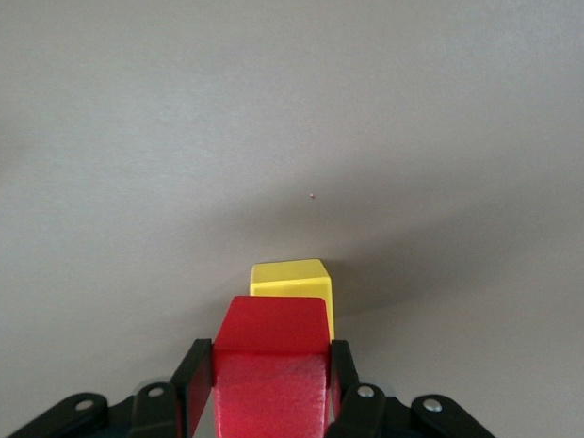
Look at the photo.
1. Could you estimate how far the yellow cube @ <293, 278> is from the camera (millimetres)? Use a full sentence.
The camera is separated from the yellow cube @ <293, 278> by 236 mm.
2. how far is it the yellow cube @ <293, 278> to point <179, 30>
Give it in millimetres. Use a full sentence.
A string stretched from the yellow cube @ <293, 278> to point <179, 30> would measure 179 mm.
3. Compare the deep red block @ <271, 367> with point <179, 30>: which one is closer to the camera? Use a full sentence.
Of the deep red block @ <271, 367> and point <179, 30>, the camera is closer to the deep red block @ <271, 367>.
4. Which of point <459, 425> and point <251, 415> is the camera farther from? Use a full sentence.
In this photo, of point <459, 425> and point <251, 415>, the more distant one is point <251, 415>.
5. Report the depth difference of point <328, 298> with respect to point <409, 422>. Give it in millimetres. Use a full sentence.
Point <328, 298> is farther from the camera than point <409, 422> by 126 mm.
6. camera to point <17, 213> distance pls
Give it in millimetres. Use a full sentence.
From the lens, point <17, 213> is about 248 mm away.
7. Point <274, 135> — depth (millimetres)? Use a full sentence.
Point <274, 135> is at a depth of 255 mm.
